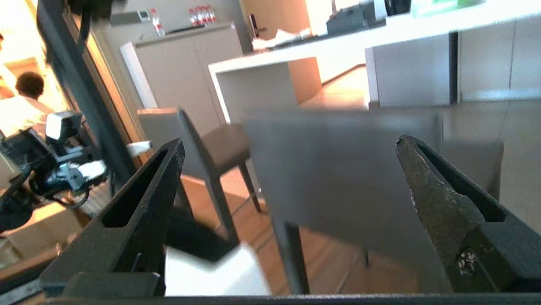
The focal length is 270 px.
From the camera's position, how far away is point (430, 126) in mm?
306
